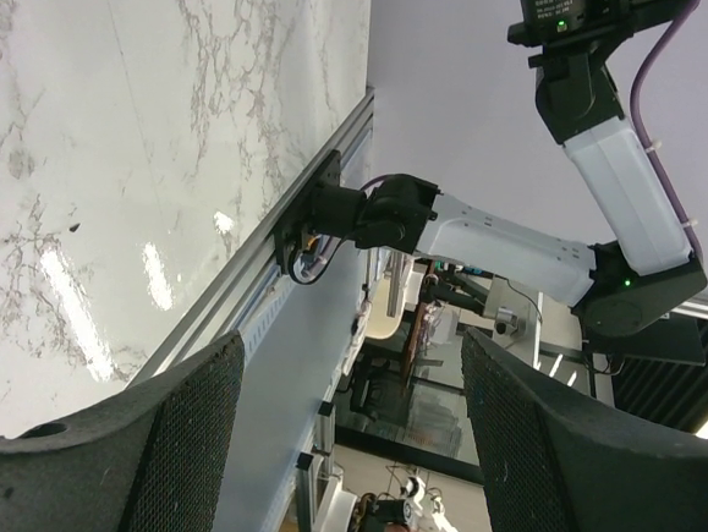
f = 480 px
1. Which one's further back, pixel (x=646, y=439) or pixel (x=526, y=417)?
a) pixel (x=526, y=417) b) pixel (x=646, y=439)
a) pixel (x=526, y=417)
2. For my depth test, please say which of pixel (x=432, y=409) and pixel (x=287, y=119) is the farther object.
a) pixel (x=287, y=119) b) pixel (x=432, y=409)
b) pixel (x=432, y=409)
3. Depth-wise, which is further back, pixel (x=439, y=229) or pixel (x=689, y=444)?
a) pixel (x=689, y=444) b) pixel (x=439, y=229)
b) pixel (x=439, y=229)
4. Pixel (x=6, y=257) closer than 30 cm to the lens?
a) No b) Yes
b) Yes
